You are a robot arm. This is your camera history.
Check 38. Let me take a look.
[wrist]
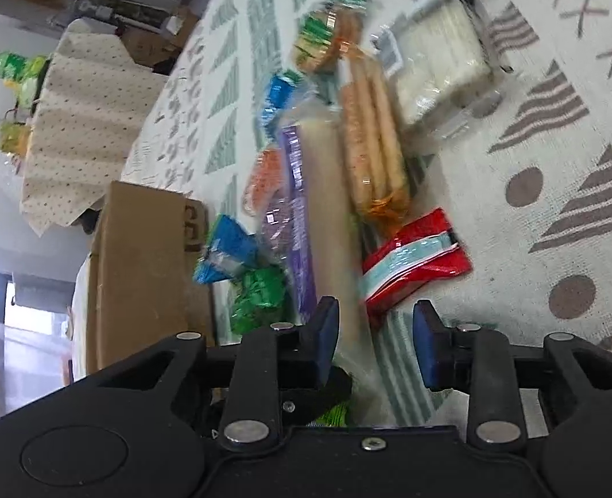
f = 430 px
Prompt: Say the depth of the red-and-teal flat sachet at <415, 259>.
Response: ~173 mm.

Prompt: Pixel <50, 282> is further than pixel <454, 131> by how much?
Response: ~1936 mm.

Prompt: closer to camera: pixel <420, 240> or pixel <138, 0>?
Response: Pixel <420, 240>.

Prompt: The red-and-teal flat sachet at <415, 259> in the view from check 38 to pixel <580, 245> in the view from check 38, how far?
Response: ~68 mm.

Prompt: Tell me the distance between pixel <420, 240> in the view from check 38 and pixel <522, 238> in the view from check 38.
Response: ~45 mm.

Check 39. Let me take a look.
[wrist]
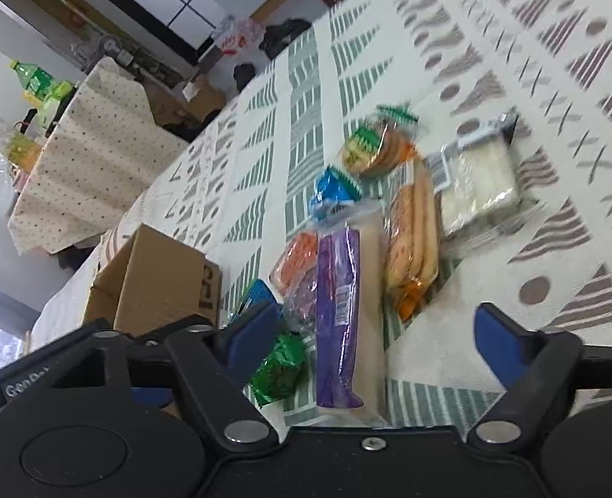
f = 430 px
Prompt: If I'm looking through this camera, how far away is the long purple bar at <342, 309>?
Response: ~229 mm.

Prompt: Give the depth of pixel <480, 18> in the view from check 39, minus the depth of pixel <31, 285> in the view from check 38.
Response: -1759 mm.

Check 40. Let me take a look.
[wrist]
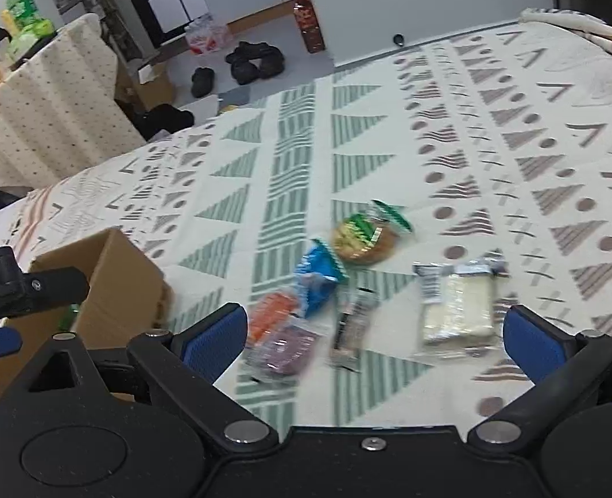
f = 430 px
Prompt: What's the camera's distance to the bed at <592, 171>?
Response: ~313 mm.

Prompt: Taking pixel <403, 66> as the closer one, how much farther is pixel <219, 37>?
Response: ~1776 mm.

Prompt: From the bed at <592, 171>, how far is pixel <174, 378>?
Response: ~374 mm.

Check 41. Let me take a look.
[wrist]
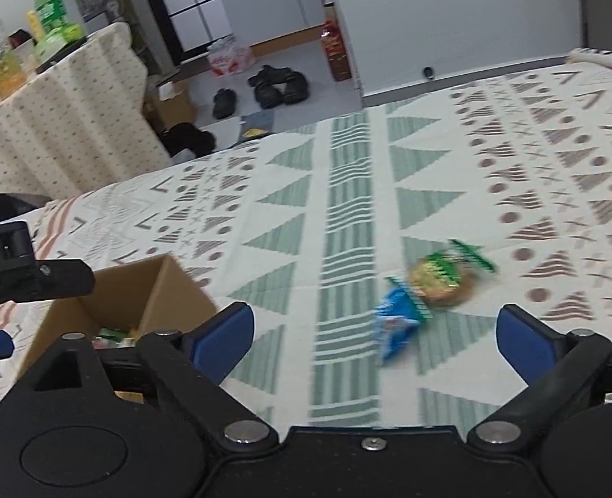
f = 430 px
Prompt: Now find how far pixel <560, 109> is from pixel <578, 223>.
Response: ~202 mm.

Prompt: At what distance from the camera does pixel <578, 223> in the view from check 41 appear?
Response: ~329 mm.

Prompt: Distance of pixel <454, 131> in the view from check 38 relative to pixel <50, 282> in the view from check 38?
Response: ~2471 mm.

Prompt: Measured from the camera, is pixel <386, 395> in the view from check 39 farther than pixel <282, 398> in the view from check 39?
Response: No.

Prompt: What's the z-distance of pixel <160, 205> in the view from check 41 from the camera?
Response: ~642 mm.

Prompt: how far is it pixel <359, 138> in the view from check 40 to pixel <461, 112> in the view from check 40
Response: ~123 mm.

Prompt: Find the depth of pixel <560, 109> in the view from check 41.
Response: ~444 mm.

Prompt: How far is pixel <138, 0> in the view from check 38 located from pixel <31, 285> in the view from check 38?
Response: ~2256 mm.

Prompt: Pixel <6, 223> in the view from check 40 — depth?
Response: ~781 mm.

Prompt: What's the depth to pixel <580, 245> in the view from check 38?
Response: ~123 mm.

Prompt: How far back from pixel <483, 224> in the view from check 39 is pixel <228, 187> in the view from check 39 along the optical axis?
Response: ~317 mm.

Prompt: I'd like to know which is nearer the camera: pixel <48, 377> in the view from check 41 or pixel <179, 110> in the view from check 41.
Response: Pixel <48, 377> in the view from check 41.

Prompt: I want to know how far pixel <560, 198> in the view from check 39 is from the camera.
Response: ~196 mm.

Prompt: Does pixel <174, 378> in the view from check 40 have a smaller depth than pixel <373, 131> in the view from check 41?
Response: Yes.

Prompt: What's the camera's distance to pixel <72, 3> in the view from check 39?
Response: ~2603 mm.

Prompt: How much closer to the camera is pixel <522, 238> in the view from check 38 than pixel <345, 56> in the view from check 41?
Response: 1600 mm.

